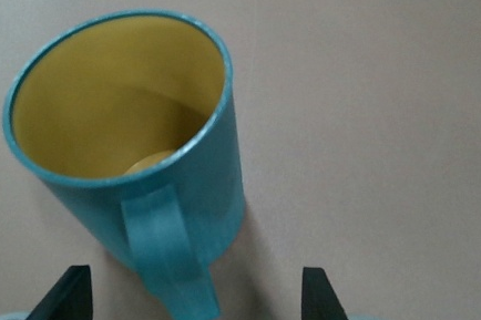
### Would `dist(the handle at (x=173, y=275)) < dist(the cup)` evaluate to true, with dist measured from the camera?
yes

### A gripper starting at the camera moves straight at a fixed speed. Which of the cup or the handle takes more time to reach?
the cup

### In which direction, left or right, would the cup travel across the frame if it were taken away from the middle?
left

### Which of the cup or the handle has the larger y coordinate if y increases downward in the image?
the handle

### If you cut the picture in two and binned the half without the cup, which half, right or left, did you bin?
right

